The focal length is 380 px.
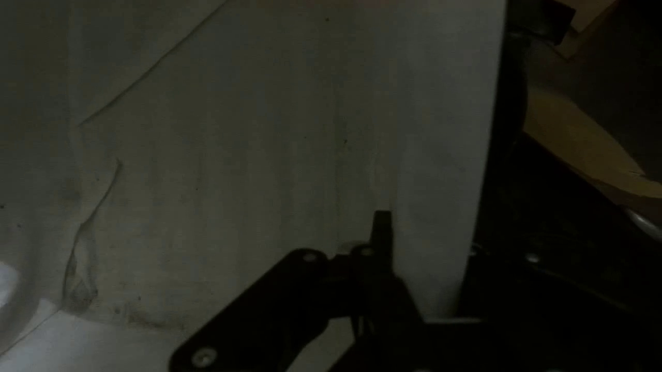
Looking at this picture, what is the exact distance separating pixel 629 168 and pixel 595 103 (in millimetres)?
494

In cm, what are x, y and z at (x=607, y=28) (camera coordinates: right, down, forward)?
(65.7, -38.2, 91.1)

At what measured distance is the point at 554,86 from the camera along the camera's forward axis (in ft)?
3.12

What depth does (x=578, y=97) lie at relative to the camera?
3.119ft

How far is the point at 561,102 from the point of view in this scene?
839 mm

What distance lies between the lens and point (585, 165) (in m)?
0.49

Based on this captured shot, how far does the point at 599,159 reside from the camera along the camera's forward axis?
51.7cm

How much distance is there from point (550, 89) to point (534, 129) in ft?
1.88

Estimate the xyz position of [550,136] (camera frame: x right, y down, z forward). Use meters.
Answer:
(0.279, -0.066, 0.488)

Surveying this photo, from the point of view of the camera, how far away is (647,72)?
3.015ft

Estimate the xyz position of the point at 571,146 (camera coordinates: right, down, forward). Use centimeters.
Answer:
(31.3, -5.4, 49.9)

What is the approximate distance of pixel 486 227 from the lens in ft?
1.90

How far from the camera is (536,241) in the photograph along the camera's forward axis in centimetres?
56.0

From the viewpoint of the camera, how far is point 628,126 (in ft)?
3.12
